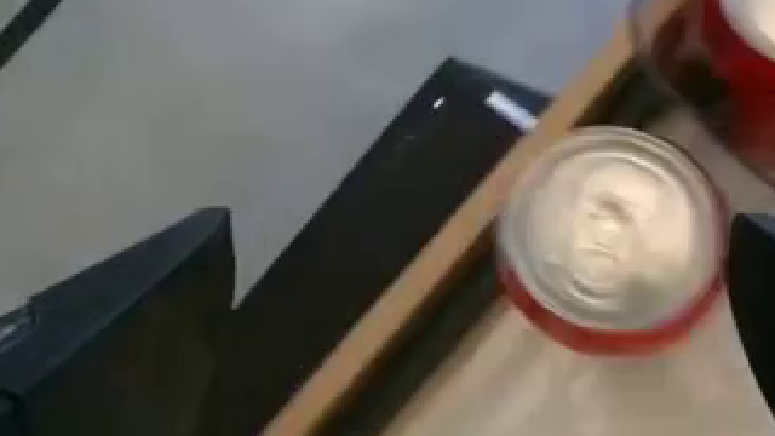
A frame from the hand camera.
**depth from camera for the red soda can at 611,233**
20.6 centimetres.

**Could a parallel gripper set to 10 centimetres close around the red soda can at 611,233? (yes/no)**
Yes.

